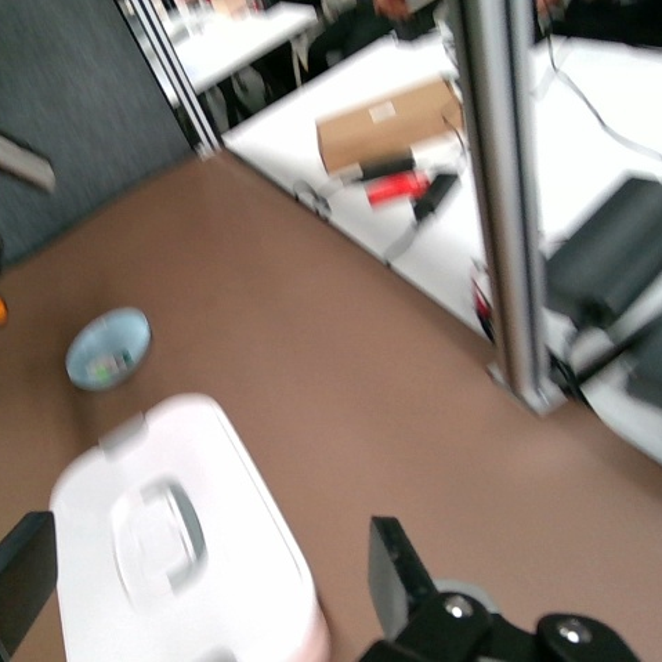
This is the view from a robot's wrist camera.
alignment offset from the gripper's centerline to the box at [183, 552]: left 5 cm, down 19 cm
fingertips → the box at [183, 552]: 39 cm
